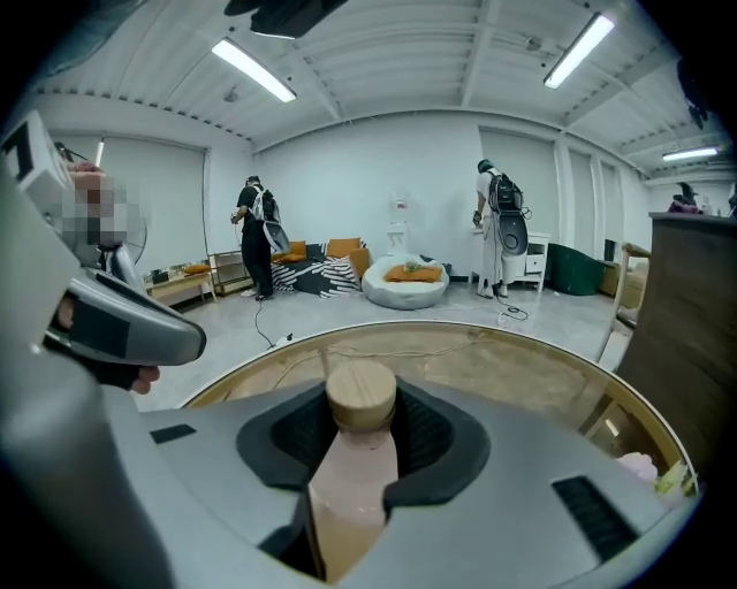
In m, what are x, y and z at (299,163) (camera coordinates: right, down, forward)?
(-1.127, -2.129, 2.426)

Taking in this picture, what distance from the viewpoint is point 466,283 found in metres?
2.283

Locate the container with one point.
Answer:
[352, 484]

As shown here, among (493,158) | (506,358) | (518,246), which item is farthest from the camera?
(493,158)

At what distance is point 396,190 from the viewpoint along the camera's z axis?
6.665 feet

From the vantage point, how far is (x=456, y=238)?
221.9 centimetres

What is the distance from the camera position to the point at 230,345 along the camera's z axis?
3.341 feet

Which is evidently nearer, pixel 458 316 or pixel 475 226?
pixel 458 316

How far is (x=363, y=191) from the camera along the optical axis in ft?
7.736

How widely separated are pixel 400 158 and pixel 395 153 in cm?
10.1

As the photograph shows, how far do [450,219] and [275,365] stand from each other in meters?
2.579

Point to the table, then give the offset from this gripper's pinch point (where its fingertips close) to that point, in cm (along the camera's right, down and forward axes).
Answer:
(519, 359), offset (27.7, 6.9, 12.8)

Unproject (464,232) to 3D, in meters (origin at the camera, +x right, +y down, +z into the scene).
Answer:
(1.361, -0.802, 2.166)

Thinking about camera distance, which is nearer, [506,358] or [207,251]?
[506,358]

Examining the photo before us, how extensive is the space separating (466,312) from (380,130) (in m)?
2.742

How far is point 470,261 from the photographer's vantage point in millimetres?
2241

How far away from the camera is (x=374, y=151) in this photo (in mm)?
2149

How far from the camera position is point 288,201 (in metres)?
2.646

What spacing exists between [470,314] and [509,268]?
871 millimetres

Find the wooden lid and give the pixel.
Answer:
[359, 391]
